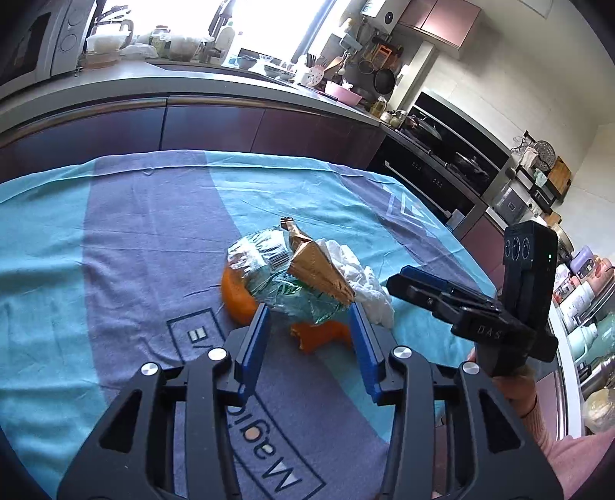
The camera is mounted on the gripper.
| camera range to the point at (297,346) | 185 millimeters |
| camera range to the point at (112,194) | 195 millimeters |
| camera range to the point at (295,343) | 186 millimeters |
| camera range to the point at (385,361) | 77 millimeters |
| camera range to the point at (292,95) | 724 millimeters |
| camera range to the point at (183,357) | 137 millimeters |
